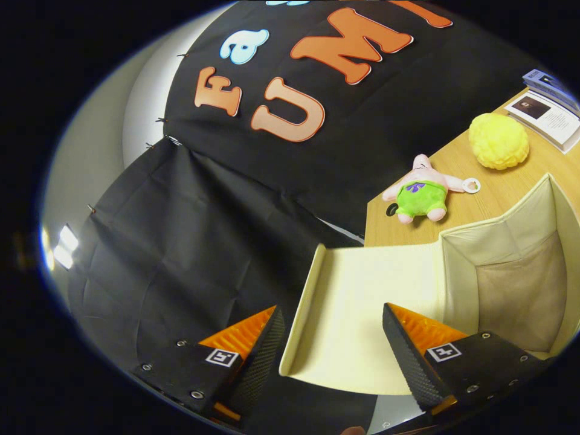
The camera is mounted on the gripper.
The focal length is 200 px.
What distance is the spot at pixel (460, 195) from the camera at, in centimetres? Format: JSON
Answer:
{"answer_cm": 35.5}
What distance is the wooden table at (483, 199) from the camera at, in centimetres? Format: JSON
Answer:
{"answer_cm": 27.9}
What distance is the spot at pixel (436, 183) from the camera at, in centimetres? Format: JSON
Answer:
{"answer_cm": 36.0}
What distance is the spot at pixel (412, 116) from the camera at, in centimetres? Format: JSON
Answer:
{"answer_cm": 52.4}
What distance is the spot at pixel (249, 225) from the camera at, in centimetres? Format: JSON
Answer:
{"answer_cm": 91.3}
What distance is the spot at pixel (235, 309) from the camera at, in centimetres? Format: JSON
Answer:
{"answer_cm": 67.5}
